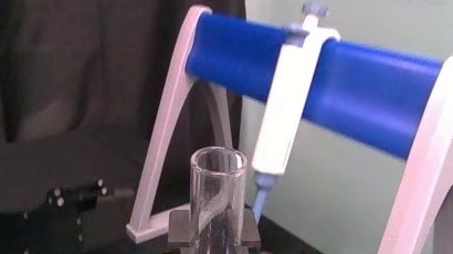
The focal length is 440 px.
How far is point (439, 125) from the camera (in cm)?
26.7
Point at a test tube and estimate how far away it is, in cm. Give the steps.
Position in the image: (221, 225)
Endpoints: (191, 229), (241, 231)
Apparent span = sqrt((241 - 191)^2 + (231 - 229)^2) = 50 px
Physical span: about 1.6 cm
Depth = focal length * physical span / apparent span = 440 * 1.6 / 50 = 14.1 cm
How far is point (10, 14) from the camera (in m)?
0.702
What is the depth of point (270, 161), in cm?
35.2
